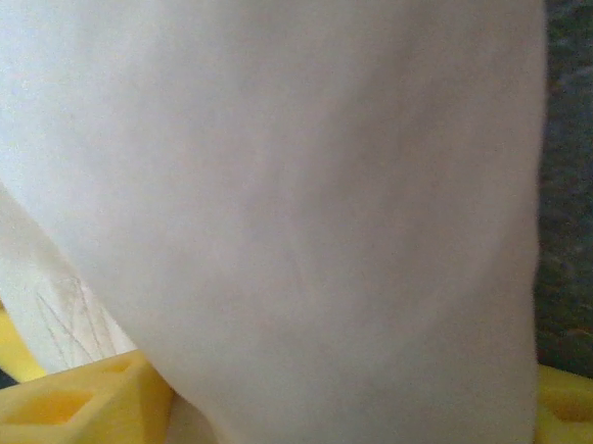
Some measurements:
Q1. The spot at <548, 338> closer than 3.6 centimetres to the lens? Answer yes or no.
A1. no

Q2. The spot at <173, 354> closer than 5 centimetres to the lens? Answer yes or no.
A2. no

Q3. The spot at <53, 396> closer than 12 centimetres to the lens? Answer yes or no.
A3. yes

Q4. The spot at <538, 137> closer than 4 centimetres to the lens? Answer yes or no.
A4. no

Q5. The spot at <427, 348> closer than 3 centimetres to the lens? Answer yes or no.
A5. no

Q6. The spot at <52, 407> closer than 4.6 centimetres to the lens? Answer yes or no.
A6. no

